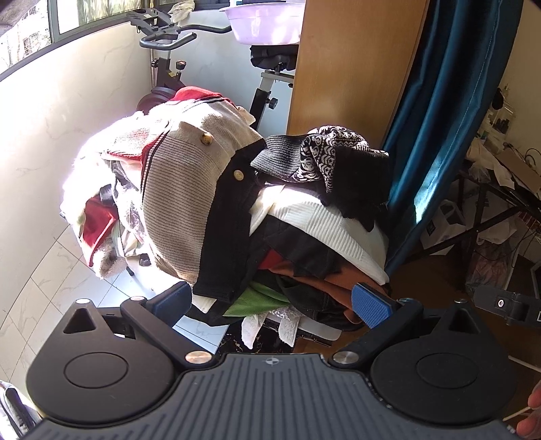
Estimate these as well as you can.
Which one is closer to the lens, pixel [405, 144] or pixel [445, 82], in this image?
pixel [445, 82]
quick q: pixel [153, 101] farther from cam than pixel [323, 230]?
yes
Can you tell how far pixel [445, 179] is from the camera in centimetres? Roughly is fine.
roughly 41 centimeters
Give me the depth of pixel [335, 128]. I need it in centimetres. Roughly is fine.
roughly 51 centimeters
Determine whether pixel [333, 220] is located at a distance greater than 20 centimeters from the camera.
yes
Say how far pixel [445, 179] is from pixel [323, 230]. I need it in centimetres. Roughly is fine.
roughly 28 centimeters
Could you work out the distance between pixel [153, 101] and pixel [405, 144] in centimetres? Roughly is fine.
roughly 118 centimeters
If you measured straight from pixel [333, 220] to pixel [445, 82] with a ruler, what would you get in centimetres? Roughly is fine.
roughly 39 centimeters
